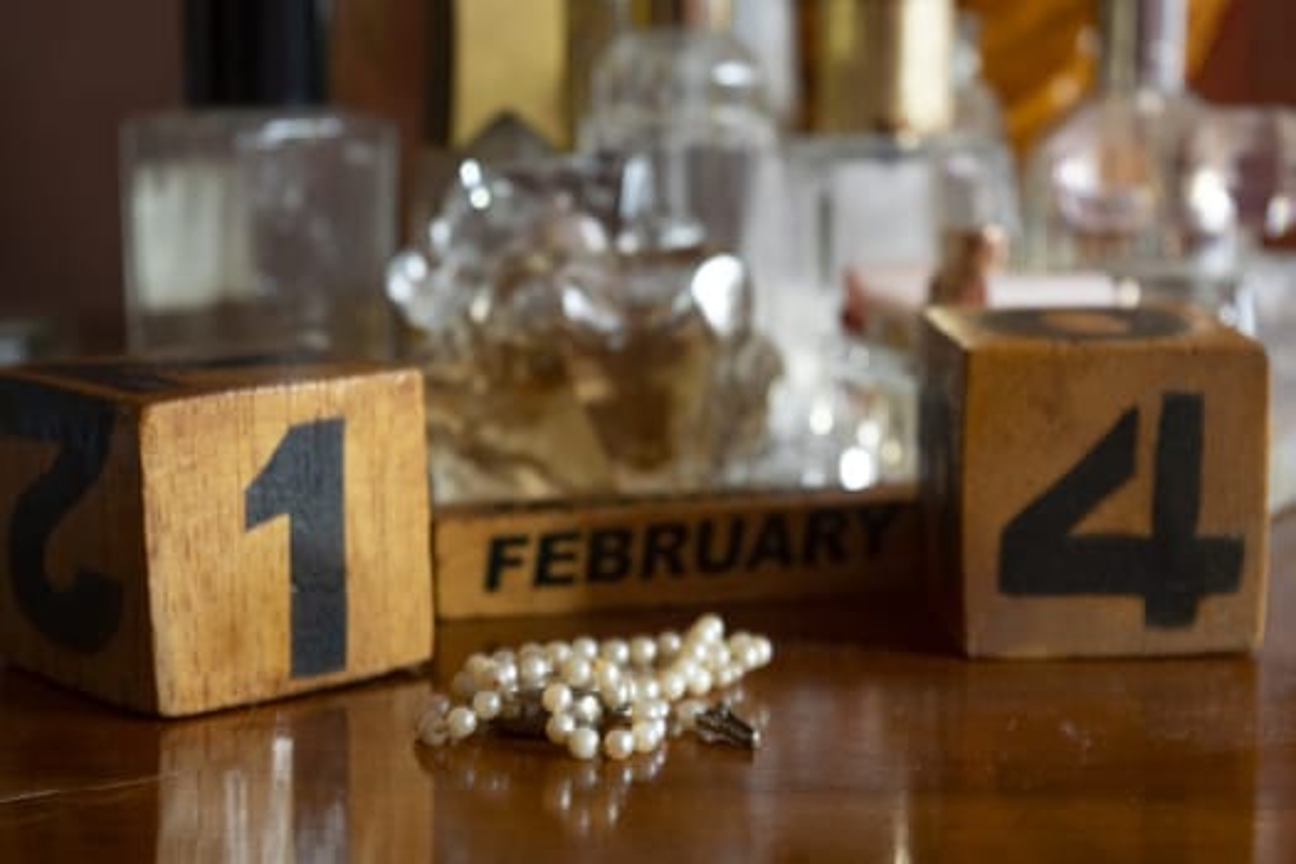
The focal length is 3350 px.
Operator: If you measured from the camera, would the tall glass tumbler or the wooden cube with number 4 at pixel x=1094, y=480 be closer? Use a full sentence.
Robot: Looking at the tall glass tumbler and the wooden cube with number 4 at pixel x=1094, y=480, what sits nearer the lens is the wooden cube with number 4.
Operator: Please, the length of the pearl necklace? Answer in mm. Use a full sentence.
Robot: The real-world length of the pearl necklace comes to approximately 54 mm.
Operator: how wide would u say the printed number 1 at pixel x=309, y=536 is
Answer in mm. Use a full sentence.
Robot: A grasp on the printed number 1 at pixel x=309, y=536 requires a jaw opening of about 15 mm.
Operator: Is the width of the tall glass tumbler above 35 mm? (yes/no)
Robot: yes
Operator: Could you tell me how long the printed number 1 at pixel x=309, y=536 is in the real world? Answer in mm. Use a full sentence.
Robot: Physically, the printed number 1 at pixel x=309, y=536 is about 39 mm in length.
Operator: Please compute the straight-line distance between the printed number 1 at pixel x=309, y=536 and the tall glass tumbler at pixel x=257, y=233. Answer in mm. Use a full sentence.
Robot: As the crow flies, the printed number 1 at pixel x=309, y=536 to the tall glass tumbler at pixel x=257, y=233 is 212 mm.
